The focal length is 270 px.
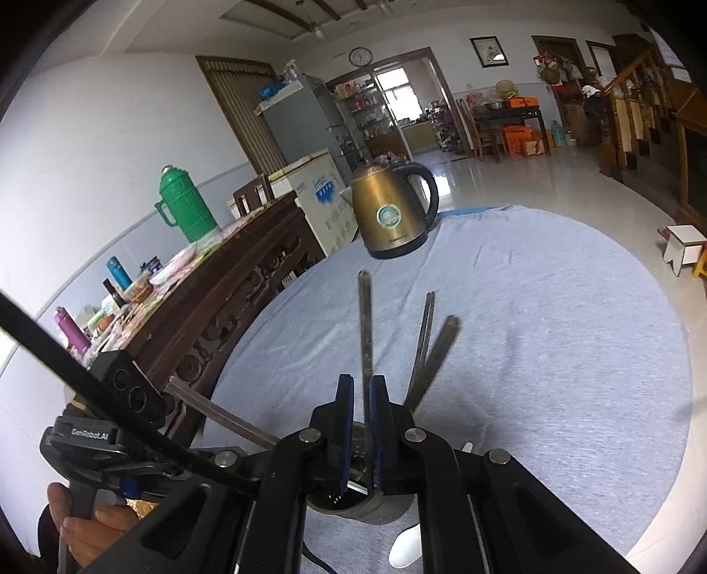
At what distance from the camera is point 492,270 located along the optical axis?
1.429 ft

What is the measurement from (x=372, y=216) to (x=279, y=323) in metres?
0.315

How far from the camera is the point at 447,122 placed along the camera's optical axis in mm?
3482

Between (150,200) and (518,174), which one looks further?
(518,174)

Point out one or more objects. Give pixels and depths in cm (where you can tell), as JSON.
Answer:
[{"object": "chopstick", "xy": [366, 327]}, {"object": "green thermos", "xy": [186, 208], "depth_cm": 75.0}, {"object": "holder", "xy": [367, 504], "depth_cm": 15.6}, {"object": "brass electric kettle", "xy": [393, 212], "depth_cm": 55.3}, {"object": "carved wooden sideboard", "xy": [230, 283], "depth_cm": 63.5}, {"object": "white spoon", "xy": [407, 548]}]

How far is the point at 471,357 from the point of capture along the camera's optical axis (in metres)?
0.325

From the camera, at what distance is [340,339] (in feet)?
1.518

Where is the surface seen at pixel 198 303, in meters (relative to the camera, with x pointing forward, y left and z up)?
(0.538, 0.359, 0.016)

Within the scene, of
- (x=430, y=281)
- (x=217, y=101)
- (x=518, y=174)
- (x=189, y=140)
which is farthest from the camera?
(x=518, y=174)

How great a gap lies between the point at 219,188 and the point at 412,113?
351.6cm

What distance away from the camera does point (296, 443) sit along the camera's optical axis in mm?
77

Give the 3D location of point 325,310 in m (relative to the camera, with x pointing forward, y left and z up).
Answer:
(0.554, 0.064, 0.002)

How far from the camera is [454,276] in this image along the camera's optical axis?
46.6cm

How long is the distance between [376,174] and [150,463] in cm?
61.1

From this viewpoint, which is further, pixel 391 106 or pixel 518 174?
pixel 391 106

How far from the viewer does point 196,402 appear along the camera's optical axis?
177mm

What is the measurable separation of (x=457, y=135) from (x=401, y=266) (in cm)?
438.3

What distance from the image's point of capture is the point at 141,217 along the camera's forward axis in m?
1.181
